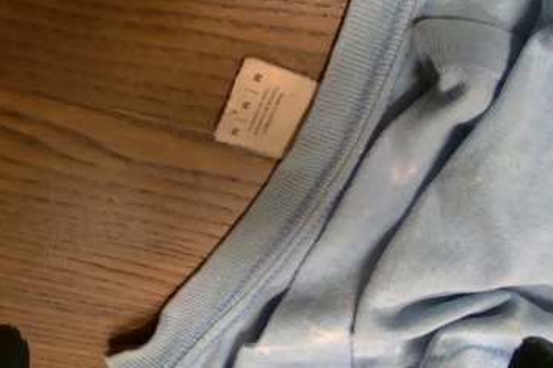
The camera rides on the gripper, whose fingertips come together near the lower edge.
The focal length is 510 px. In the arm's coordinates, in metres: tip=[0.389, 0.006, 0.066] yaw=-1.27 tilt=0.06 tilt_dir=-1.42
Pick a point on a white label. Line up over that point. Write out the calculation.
White label: pixel (271, 97)
Where the gripper would land: (254, 177)
Gap right in the image ≈ 0.005 m
Gap up in the image ≈ 0.027 m
Image right, in the arm's axes = (cos(yaw), sin(yaw)) = (cos(-1.27), sin(-1.27)) = (0.296, -0.955)
Image up, in the arm's axes = (-sin(yaw), cos(yaw)) = (0.955, 0.296)
Move = gap right × image right + gap up × image up = 0.005 × (0.296, -0.955) + 0.027 × (0.955, 0.296) = (0.027, 0.003) m
New position = tip + move = (0.389, 0.006) + (0.027, 0.003) = (0.416, 0.009) m
Length of the move = √(0.027² + 0.003²) = 0.027 m
Lined up before the move (within 0.02 m)? 0.027 ≥ 0.02, so no
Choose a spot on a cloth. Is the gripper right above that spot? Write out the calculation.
Cloth: pixel (514, 196)
Where the gripper would land: (254, 177)
Gap right in the image ≈ 0.086 m
Gap up in the image ≈ -0.008 m
Image right, in the arm's axes = (cos(yaw), sin(yaw)) = (cos(-1.27), sin(-1.27)) = (0.296, -0.955)
Image up, in the arm's axes = (-sin(yaw), cos(yaw)) = (0.955, 0.296)
Move = gap right × image right + gap up × image up = 0.086 × (0.296, -0.955) + (-0.008) × (0.955, 0.296) = (0.018, -0.084) m
New position = tip + move = (0.389, 0.006) + (0.018, -0.084) = (0.407, -0.078) m
Length of the move = √(0.018² + (-0.084)²) = 0.086 m
Lined up (within 0.02 m)? 0.086 ≥ 0.02, so no
